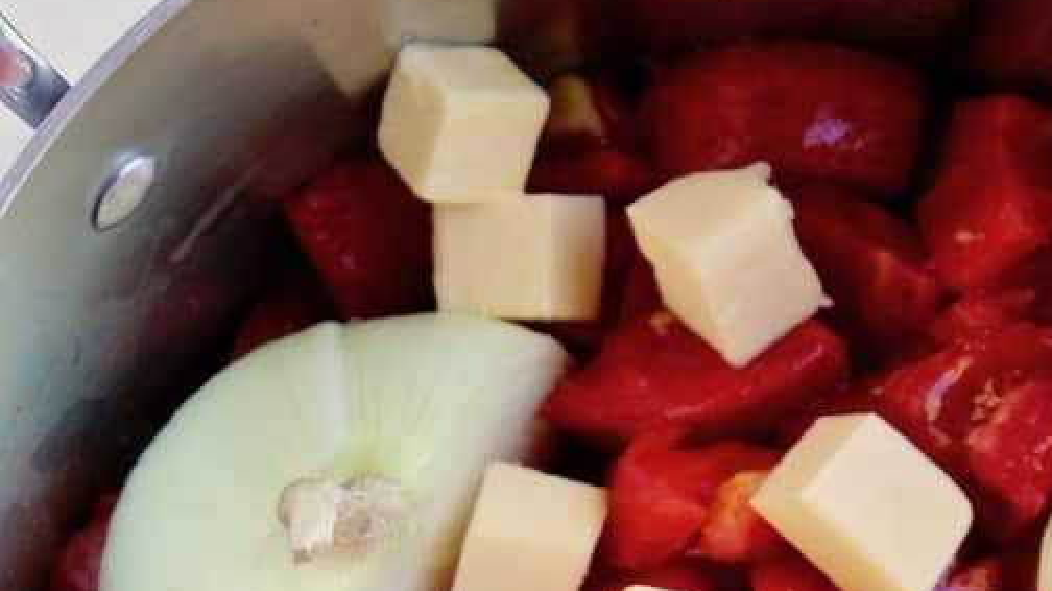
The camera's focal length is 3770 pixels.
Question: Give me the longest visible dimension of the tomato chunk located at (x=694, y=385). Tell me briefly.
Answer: The real-world length of the tomato chunk located at (x=694, y=385) comes to approximately 44 mm.

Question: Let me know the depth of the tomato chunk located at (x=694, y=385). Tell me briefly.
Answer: The tomato chunk located at (x=694, y=385) appears at a camera distance of 545 mm.

